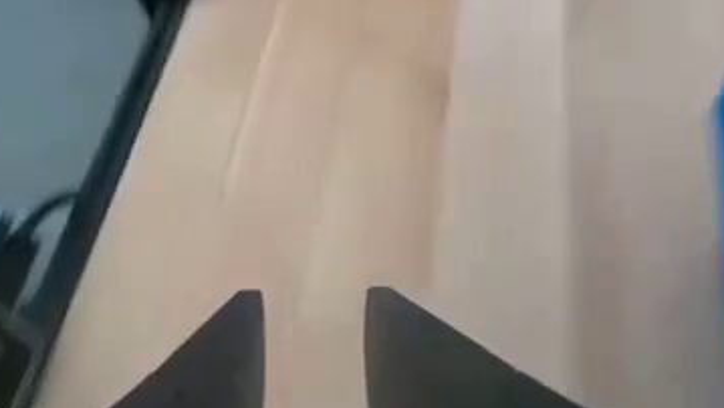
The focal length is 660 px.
Seen from the camera, the spot at pixel (33, 95) lies at a depth of 163.2 centimeters.
From the look of it, the spot at pixel (261, 160) is 28.6 centimeters from the camera.
Of the spot at pixel (85, 67) and the spot at pixel (307, 55), the one nearer the lens is the spot at pixel (307, 55).
The estimated depth of the spot at pixel (105, 217) from the camera is 28.6 centimeters.
